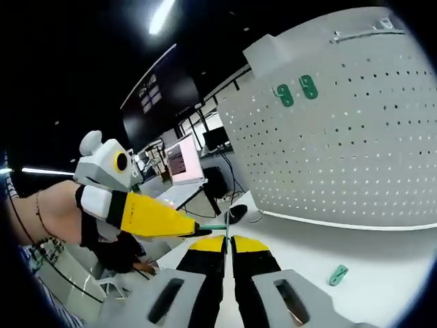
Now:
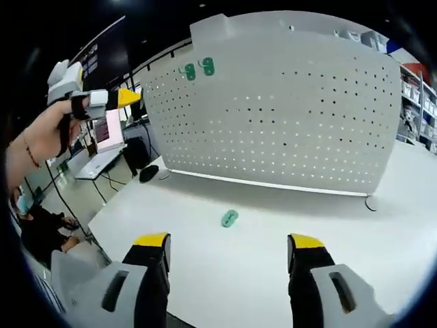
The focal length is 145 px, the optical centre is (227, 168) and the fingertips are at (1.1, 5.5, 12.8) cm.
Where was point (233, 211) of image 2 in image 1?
[342, 266]
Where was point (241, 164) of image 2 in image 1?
[341, 207]
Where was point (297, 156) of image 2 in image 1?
[398, 193]
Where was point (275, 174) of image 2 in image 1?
[375, 216]
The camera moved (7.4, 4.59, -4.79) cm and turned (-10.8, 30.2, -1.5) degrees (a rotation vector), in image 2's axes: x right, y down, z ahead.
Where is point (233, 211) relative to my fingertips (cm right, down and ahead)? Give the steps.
Same point in image 1: (342, 266)
Lens distortion: too large to triangulate
Estimated depth ≈ 31.8 cm
Right of the camera ≈ 1.5 cm
Down from the camera ≈ 9.9 cm
From the fingertips = (right, down, depth) - fingertips = (1.5, 9.9, 31.8) - (1.1, 5.5, 12.8) = (0.4, 4.4, 19.0) cm
Between the fingers? no
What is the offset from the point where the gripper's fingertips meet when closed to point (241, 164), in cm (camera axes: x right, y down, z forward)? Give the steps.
Same point in image 1: (341, 207)
Lens distortion: too large to triangulate
Estimated depth ≈ 37.9 cm
Right of the camera = (x - centre x) * depth / focal length = (241 - 227) * 37.9 / 145 = 3.7 cm
Down from the camera = (y - centre y) * depth / focal length = (164 - 168) * 37.9 / 145 = -1.0 cm
From the fingertips = (right, down, depth) - fingertips = (3.7, -1.0, 37.9) - (1.1, 5.5, 12.8) = (2.6, -6.5, 25.1) cm
Between the fingers? no
